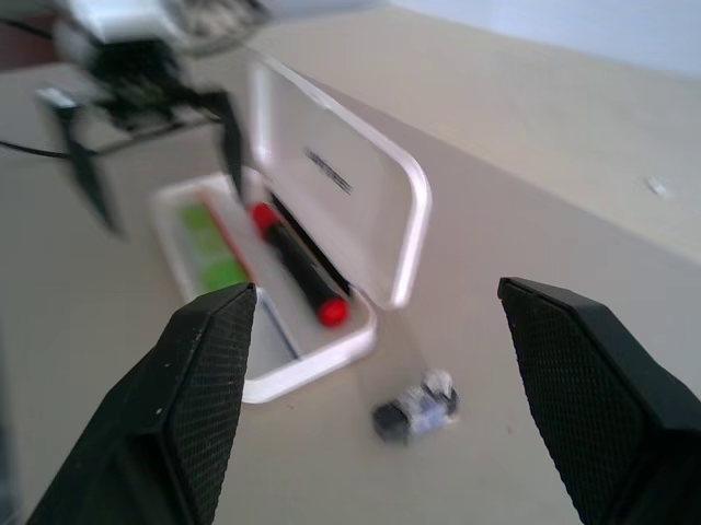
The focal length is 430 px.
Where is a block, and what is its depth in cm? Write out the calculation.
Pixel: (415, 411)
Endpoints: (380, 436), (453, 387)
Span in pixels = sqrt((453 - 380)^2 + (436 - 387)^2) = 88 px
Real span: about 4.0 cm
Depth = focal length * real span / span in pixels = 430 * 4.0 / 88 = 19.5 cm
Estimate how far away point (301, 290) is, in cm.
26.8
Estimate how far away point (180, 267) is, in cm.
28.6
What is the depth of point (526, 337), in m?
0.090
